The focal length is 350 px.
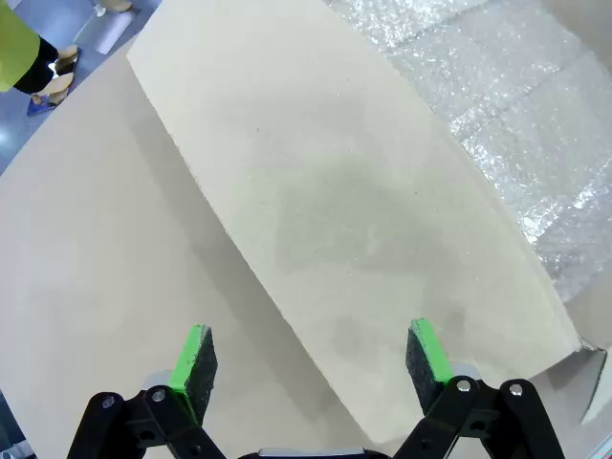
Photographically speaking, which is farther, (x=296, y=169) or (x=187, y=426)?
(x=296, y=169)

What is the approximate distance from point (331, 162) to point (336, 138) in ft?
0.039

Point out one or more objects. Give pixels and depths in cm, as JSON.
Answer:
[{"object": "bubble wrap", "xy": [535, 124], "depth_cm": 22.2}]

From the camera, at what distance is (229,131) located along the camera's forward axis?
0.192 m

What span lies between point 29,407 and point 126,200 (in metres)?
0.267

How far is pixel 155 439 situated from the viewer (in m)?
0.089

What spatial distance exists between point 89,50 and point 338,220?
6.239ft

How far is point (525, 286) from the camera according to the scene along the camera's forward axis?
0.435 ft

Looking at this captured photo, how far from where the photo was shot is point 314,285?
0.181 metres

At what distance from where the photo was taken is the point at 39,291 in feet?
0.886

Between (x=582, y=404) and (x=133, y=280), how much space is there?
0.394 m

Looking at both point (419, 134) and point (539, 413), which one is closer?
point (539, 413)

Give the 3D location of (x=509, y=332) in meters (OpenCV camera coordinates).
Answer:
(0.095, 0.045, 0.138)

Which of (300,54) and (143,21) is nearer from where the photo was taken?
(300,54)

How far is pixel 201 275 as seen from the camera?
25.0cm

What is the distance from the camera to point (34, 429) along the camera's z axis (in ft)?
0.837

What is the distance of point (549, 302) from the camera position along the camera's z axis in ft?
0.420

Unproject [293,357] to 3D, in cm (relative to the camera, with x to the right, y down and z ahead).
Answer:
(-0.8, 8.7, 23.6)
